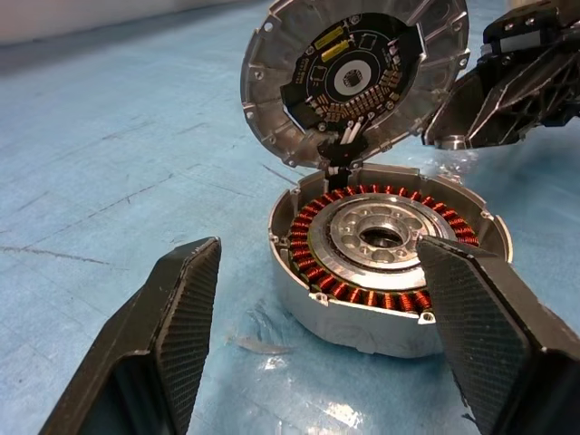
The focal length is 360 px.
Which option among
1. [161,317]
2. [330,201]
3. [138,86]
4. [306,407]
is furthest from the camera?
[138,86]

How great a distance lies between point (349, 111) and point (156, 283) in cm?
11.3

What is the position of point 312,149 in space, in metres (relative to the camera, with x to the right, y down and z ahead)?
(0.010, -0.033, 0.162)

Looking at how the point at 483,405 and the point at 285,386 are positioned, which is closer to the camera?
the point at 483,405

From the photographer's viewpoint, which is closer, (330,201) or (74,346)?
(74,346)

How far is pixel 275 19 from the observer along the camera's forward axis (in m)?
0.118

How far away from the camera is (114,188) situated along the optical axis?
0.704 ft

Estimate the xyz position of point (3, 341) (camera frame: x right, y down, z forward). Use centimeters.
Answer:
(-11.0, 4.6, 13.4)

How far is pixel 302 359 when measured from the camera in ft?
0.425

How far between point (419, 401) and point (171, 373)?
3.44 inches

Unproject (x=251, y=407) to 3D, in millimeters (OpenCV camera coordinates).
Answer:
(-13, 62, 117)

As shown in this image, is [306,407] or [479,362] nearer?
[479,362]

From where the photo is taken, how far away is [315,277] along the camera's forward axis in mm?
133

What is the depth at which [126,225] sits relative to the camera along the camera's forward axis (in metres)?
0.189

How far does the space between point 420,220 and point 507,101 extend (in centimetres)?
7.1

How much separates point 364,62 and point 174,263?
10.8 cm

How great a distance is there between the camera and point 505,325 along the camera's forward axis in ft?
0.214

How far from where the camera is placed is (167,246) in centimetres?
17.7

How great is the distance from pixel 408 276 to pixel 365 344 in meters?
0.029

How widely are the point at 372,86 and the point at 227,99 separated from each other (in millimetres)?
202

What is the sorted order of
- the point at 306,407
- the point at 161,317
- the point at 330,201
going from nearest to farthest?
the point at 161,317 → the point at 306,407 → the point at 330,201

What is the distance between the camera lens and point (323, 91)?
0.145 meters

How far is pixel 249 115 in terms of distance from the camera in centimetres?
14.0
